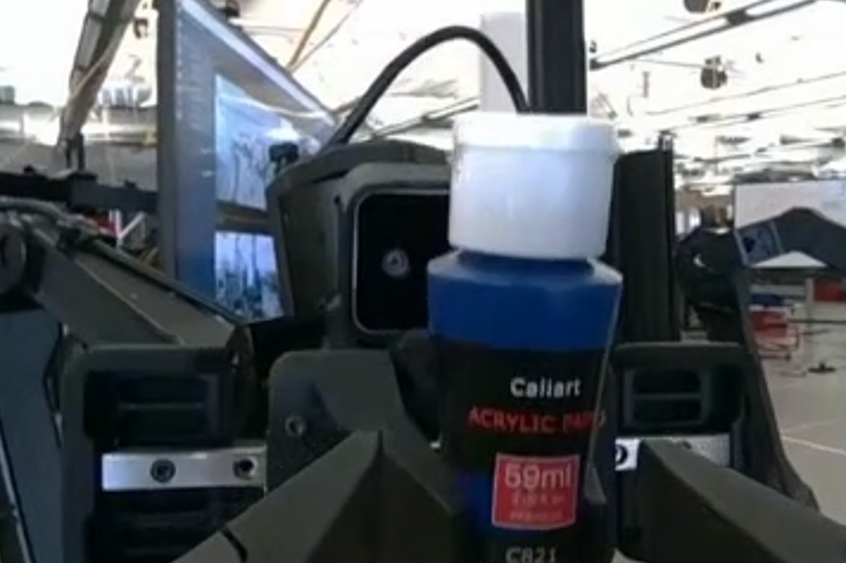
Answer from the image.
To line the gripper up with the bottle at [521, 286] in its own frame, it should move 2 mm to the right and 23 mm up.
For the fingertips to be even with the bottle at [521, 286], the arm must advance 14 mm.
